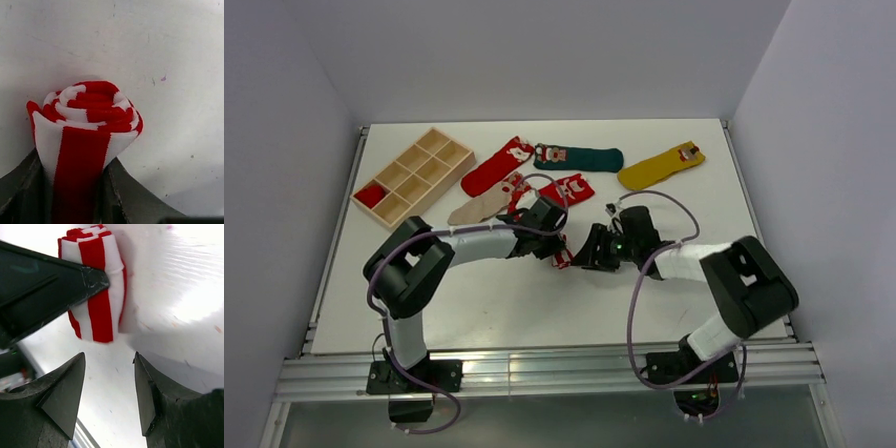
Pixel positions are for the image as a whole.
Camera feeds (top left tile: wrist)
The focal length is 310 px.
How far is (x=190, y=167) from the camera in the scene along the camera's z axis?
0.708ft

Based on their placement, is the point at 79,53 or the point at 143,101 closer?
the point at 79,53

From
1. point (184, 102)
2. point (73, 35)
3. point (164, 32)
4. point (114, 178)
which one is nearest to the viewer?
point (114, 178)

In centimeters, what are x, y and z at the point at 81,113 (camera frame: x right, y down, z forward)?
(-1.1, 0.1, 11.3)

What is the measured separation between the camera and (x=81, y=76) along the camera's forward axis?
5.72 inches

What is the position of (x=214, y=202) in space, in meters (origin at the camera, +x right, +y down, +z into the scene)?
(0.080, 0.071, 0.249)

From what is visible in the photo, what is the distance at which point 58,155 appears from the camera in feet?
0.36

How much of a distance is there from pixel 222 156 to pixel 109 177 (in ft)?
0.48

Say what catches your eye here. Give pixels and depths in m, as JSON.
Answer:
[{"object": "rolled red-and-white striped sock", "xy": [84, 111], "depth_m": 0.113}]

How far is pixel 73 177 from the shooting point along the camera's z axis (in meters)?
0.11

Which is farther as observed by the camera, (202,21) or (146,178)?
(146,178)

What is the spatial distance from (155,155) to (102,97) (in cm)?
7.9

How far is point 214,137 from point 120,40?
10.6cm

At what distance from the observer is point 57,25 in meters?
0.13

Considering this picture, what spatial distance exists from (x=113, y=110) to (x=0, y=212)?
2.36 inches

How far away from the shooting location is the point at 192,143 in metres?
0.21

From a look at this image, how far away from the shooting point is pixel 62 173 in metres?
0.11

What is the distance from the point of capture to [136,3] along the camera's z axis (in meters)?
0.14
